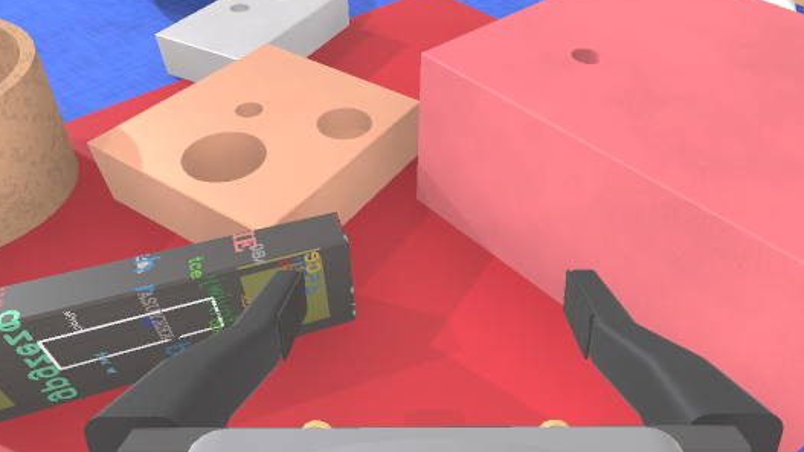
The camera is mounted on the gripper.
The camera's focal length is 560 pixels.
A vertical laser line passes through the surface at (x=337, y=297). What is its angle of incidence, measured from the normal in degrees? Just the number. 90
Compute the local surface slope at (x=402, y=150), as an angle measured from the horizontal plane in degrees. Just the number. 90
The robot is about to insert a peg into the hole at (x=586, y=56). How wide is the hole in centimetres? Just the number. 1.1
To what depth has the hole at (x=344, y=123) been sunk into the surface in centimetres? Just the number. 0.9
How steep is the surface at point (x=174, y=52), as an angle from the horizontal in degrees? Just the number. 90
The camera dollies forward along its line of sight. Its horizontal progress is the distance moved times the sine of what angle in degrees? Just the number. 45
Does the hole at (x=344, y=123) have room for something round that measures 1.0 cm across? Yes.
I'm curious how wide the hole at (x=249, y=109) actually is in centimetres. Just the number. 1.1
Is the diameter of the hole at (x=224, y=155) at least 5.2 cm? No.
